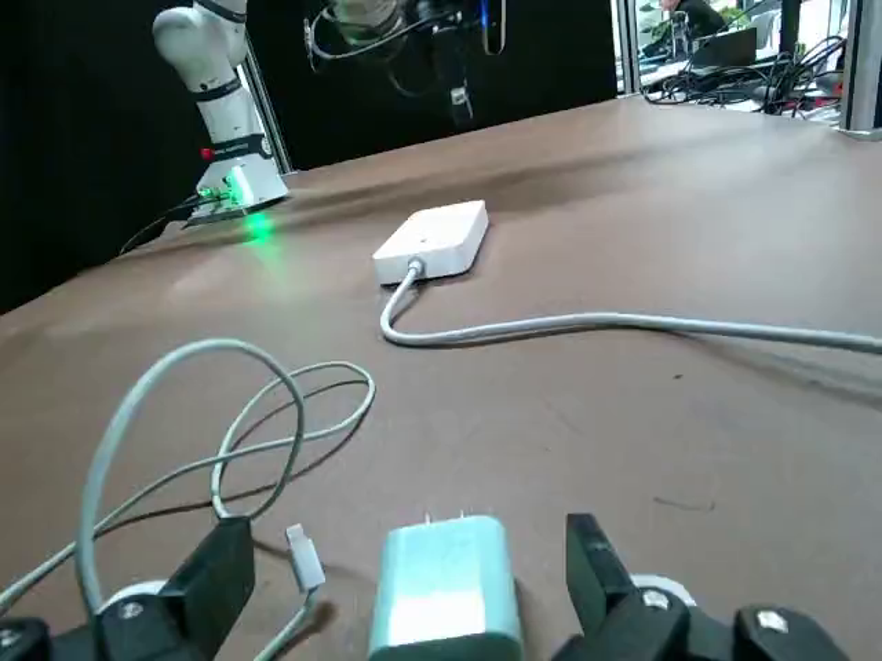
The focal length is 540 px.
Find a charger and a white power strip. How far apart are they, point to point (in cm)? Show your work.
Charger: pixel (445, 605), depth ~ 14.9 cm
White power strip: pixel (443, 237), depth ~ 48.8 cm
Difference across the image ~ 16.4 cm
Depth difference = 48.8 - 14.9 = 33.9 cm
Straight-line distance = sqrt(difference across the image**2 + depth difference**2) = sqrt(16.4**2 + 33.9**2) = 37.7 cm
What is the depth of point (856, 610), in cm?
14.7
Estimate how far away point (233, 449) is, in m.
0.30
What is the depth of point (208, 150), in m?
1.16
